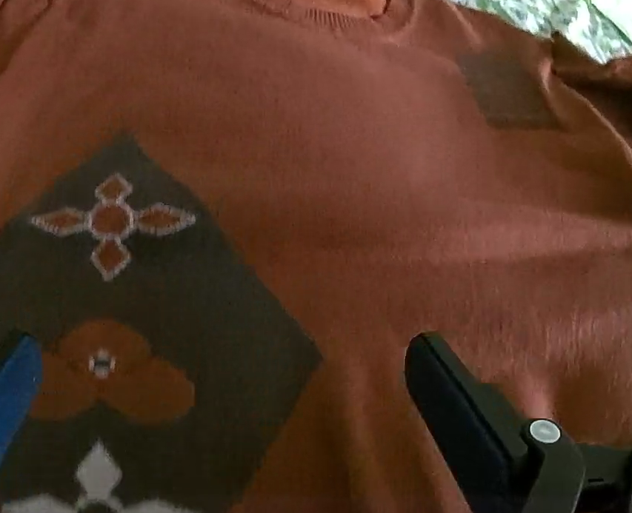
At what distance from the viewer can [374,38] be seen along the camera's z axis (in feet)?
1.115

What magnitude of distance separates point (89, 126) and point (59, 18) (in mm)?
119

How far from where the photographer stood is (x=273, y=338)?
0.182 meters

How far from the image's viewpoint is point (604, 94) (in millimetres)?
353

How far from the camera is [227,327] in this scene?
0.178 m

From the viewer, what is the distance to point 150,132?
0.215 meters

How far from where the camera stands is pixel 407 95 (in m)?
0.300

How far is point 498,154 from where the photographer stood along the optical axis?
0.291 m

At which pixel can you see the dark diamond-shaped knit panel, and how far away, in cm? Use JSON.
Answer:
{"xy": [114, 360], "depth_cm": 15.8}

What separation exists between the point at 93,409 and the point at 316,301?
100 mm

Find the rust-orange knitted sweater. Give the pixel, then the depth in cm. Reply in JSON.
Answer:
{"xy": [381, 226], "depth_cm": 22.6}

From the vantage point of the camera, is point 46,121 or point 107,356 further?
point 46,121

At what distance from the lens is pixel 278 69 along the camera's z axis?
273mm

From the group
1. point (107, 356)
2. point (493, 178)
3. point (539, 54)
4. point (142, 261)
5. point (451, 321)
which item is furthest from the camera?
point (539, 54)

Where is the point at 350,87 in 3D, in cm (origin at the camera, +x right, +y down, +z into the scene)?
(2.5, -10.8, 28.4)

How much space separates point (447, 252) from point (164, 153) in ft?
0.495

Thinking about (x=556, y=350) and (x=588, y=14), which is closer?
(x=556, y=350)

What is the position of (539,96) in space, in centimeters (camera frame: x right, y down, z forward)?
(19.7, -12.7, 34.3)

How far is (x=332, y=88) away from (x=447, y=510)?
0.796ft
